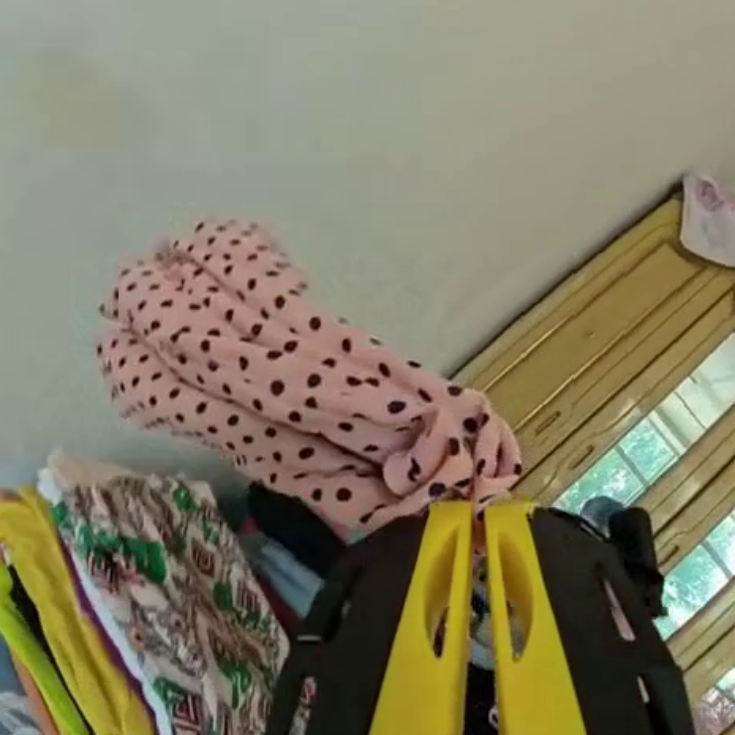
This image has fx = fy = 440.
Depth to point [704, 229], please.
1.38 metres
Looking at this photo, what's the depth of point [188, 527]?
0.69 metres
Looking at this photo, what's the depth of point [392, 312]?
1.16 metres
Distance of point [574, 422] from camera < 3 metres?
Yep
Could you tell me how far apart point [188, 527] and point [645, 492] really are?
1.34 metres
